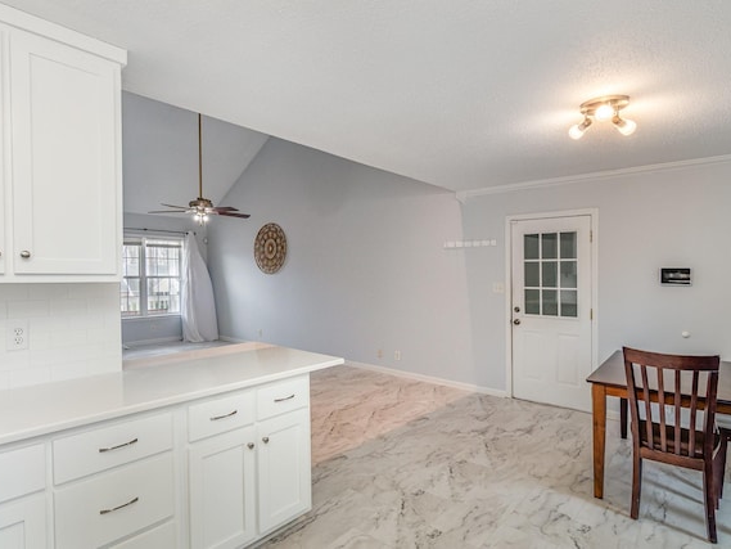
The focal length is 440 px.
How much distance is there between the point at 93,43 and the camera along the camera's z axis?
5.61 ft

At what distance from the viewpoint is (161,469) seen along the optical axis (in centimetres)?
174

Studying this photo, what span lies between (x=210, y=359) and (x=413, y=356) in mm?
3473

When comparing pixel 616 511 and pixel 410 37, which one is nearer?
pixel 410 37

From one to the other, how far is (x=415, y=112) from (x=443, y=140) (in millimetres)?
602

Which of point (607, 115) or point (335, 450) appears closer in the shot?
point (607, 115)

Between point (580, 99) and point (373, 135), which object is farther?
point (373, 135)

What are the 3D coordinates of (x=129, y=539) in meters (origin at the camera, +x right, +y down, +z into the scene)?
(-0.90, 1.01, 1.66)

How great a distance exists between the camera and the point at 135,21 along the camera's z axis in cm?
159

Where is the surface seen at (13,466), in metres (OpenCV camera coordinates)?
(-1.10, 0.60, 1.35)

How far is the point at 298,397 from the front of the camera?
2.31m

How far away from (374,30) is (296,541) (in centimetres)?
240

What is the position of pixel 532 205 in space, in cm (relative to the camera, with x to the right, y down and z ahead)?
(170, -71, 458)

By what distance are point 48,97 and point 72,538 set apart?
1589mm

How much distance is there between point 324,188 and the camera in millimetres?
6442

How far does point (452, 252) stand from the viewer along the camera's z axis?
16.9 feet

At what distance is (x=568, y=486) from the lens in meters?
2.90

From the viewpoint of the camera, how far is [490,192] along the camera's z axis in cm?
484

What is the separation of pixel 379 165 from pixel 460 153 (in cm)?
69

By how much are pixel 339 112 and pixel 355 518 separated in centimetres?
230

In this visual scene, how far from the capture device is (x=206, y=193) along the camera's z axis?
7.84m

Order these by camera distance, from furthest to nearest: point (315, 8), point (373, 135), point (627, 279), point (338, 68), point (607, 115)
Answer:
1. point (627, 279)
2. point (373, 135)
3. point (607, 115)
4. point (338, 68)
5. point (315, 8)

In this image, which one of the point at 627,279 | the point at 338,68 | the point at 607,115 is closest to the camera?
the point at 338,68
